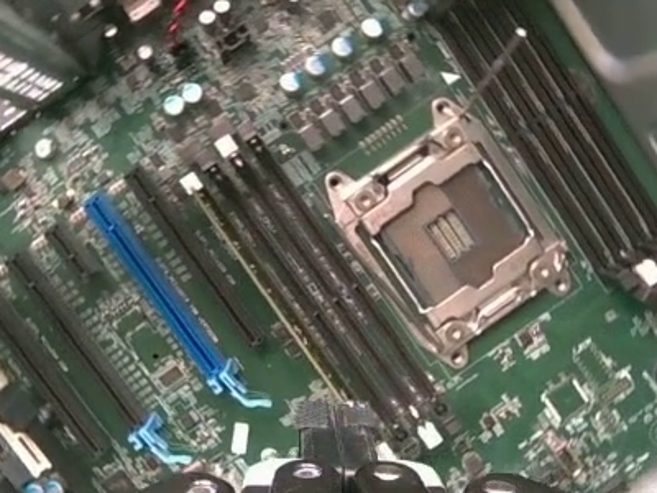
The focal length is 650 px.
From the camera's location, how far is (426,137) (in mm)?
278

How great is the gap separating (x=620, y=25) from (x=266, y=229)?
0.17 m

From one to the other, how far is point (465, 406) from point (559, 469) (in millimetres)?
53

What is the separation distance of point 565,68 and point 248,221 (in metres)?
0.15

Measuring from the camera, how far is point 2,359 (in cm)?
27.5

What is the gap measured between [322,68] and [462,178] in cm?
7.7

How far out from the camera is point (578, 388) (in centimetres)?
29.9

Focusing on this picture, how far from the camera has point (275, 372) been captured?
28.6 centimetres

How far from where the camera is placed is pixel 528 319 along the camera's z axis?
0.29 meters

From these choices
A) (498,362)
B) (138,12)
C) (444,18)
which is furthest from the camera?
(498,362)

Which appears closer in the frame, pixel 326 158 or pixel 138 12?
pixel 138 12

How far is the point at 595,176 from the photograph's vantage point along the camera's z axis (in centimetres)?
28.6

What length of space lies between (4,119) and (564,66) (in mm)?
235

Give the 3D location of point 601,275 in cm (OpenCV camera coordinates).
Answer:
(12.0, 1.2, 28.8)

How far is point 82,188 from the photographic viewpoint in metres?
0.27

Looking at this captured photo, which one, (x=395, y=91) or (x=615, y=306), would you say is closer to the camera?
(x=395, y=91)

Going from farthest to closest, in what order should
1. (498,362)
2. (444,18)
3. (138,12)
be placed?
(498,362)
(444,18)
(138,12)

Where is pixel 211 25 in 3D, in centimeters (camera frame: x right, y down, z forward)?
(-4.8, -9.0, 26.0)

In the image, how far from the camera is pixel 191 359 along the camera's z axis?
0.28 m

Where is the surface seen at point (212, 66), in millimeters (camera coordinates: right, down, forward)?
(-49, -77, 272)

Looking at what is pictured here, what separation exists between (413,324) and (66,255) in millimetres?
151

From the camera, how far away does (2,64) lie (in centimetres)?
20.2

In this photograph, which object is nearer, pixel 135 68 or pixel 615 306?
pixel 135 68
